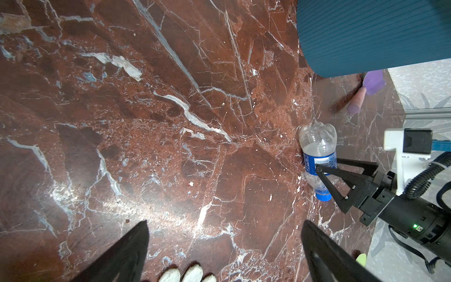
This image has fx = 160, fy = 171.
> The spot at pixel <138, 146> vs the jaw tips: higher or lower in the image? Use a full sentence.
The spot at pixel <138, 146> is higher in the image.
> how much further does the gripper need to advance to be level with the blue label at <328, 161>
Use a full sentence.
The axial distance from the jaws to the blue label at <328, 161> is 19.3 centimeters.
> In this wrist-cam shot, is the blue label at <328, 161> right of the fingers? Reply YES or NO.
YES
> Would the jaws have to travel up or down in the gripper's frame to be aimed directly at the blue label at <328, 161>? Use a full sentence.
For pointing at the blue label at <328, 161>, the required vertical shift in the tool frame is down.
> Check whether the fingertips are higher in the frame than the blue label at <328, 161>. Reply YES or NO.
NO.
